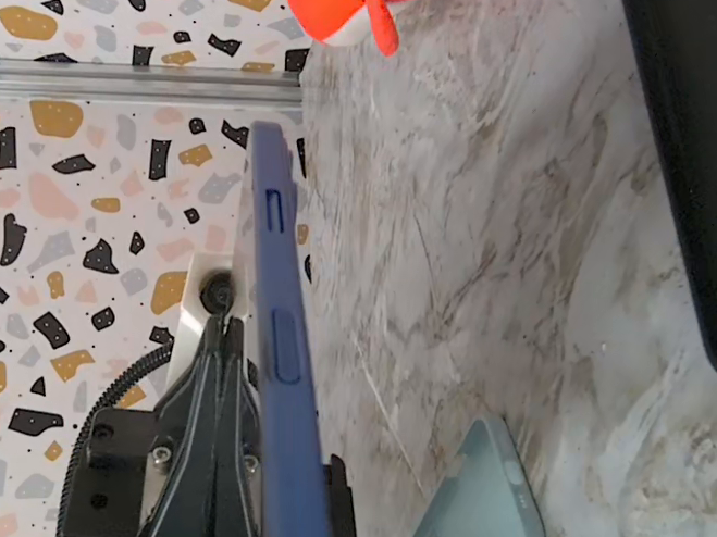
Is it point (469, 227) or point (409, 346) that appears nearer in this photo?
point (469, 227)

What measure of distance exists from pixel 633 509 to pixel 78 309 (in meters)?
0.689

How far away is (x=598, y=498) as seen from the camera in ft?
0.968

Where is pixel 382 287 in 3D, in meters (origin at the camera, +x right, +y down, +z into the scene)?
(0.015, 0.015, 0.572)

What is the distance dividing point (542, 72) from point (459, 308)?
0.442 ft

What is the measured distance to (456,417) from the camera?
42.9 centimetres

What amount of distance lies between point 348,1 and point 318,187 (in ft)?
1.158

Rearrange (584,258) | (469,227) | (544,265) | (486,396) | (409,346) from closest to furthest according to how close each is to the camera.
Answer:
(584,258) < (544,265) < (486,396) < (469,227) < (409,346)

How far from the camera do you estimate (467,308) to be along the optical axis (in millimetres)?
416

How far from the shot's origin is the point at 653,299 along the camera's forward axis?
270 millimetres

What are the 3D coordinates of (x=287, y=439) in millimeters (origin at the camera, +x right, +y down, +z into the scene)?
(-9, 21, 93)

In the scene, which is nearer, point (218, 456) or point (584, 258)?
point (218, 456)

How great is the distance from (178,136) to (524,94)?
63.3 centimetres

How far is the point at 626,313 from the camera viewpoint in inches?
11.12

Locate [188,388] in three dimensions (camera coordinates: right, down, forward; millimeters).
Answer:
(-54, 36, 226)

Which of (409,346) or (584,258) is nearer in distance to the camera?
(584,258)

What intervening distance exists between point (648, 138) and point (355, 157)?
15.46 inches

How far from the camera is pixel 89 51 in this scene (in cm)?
85.6

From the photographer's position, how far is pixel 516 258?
1.201 feet

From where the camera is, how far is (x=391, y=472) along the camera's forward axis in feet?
1.776

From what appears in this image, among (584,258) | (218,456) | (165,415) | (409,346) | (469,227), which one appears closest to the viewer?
(218,456)

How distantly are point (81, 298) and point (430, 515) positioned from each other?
0.534 m

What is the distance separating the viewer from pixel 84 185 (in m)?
0.862
